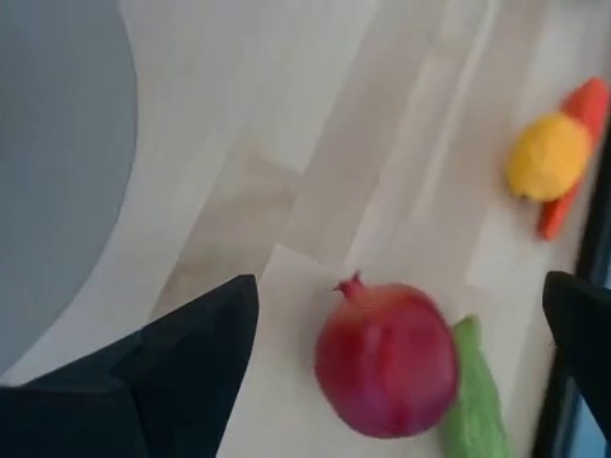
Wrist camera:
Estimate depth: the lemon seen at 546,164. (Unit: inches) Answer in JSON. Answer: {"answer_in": 11.8}
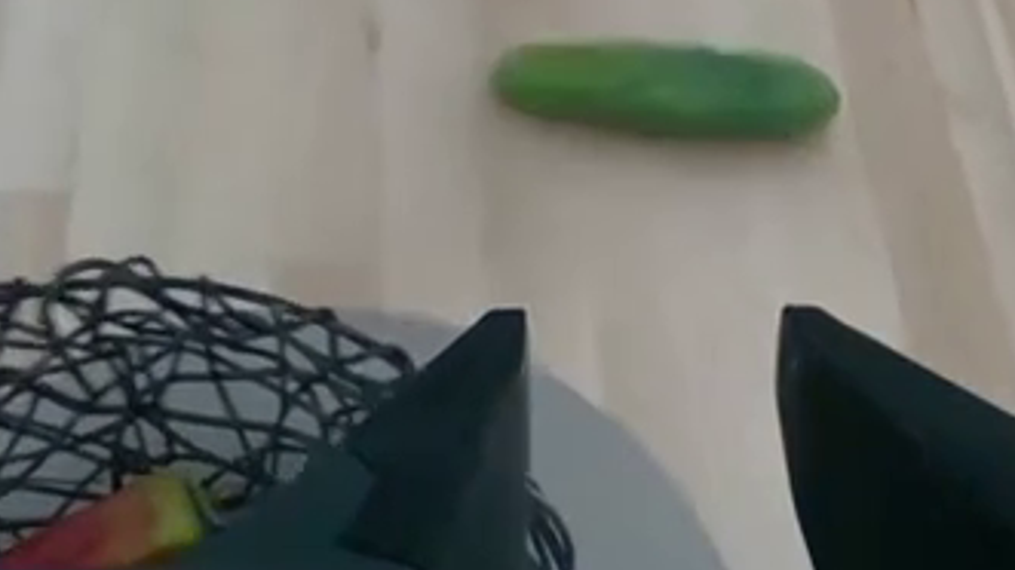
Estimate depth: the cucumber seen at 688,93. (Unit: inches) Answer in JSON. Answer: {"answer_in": 18.2}
